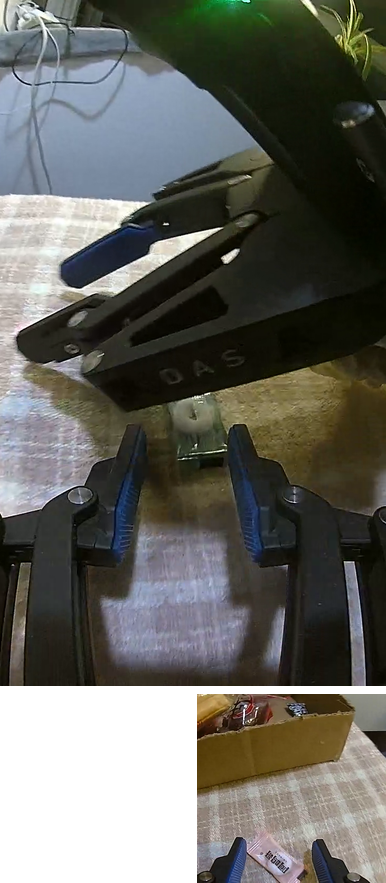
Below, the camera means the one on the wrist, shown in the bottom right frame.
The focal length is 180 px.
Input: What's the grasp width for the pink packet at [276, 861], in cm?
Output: I'd say 2.0 centimetres.
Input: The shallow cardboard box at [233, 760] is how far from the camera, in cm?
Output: The camera is 14.2 centimetres from the shallow cardboard box at [233, 760].
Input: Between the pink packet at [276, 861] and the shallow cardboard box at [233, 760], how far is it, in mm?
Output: About 88 millimetres apart.
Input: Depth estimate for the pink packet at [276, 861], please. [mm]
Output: The pink packet at [276, 861] sits about 125 millimetres away.
